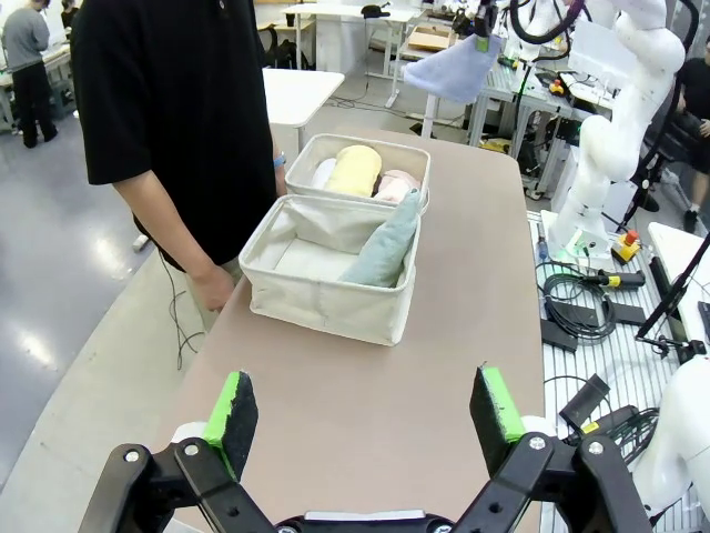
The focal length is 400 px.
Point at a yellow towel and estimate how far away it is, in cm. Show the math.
Pixel: (358, 163)
Edge pixels: (336, 164), (376, 179)
Apparent span = √((376 − 336)² + (179 − 164)²) = 43 px
Actual span ≈ 9.4 cm
Depth = focal length × actual span ÷ apparent span = 400 × 9.4 ÷ 43 = 87.4 cm
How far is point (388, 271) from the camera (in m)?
0.686
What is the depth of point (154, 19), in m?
0.495
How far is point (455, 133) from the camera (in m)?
3.243
